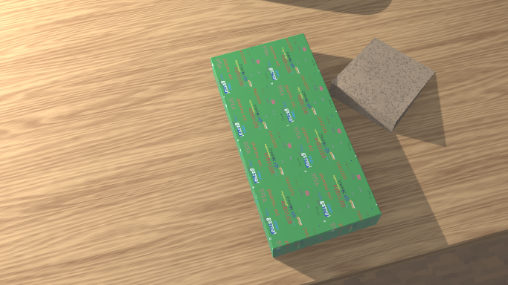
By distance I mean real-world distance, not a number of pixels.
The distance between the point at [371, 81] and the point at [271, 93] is 13.2 centimeters.
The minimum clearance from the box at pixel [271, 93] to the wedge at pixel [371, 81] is 1.0 centimeters.
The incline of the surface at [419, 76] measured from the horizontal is 15 deg.
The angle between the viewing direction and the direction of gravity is 26 deg.
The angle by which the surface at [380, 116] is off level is 89 deg.
